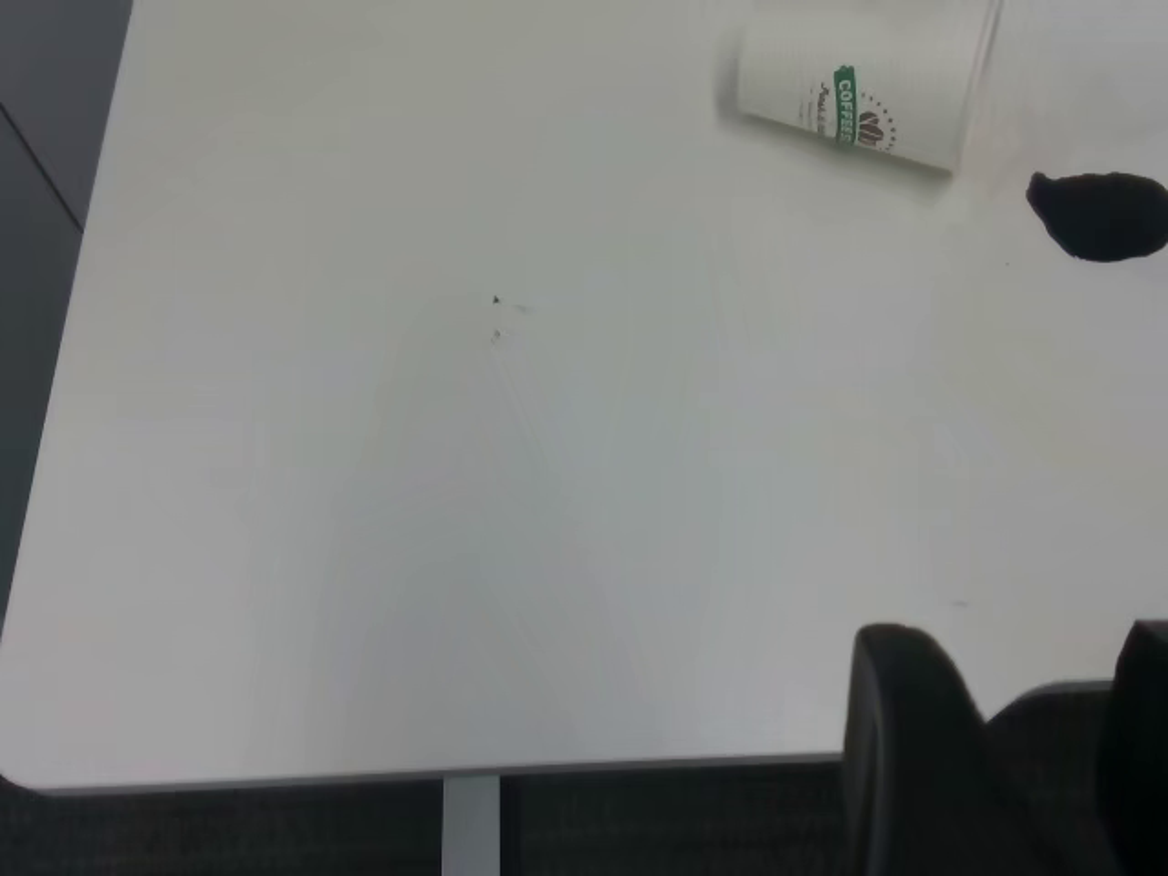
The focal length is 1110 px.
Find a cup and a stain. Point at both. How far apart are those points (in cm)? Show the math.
Cup: pixel (869, 73), depth ~ 57.1 cm
Stain: pixel (1105, 218), depth ~ 58.5 cm
Offset in the image plane ~ 14.4 cm
Depth offset = 58.5 - 57.1 = 1.4 cm
Distance = sqrt(offset in the image plane**2 + depth offset**2) = sqrt(14.4**2 + 1.4**2) = 14.5 cm
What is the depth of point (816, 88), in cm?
58.8
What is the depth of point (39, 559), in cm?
50.9
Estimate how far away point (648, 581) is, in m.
0.498
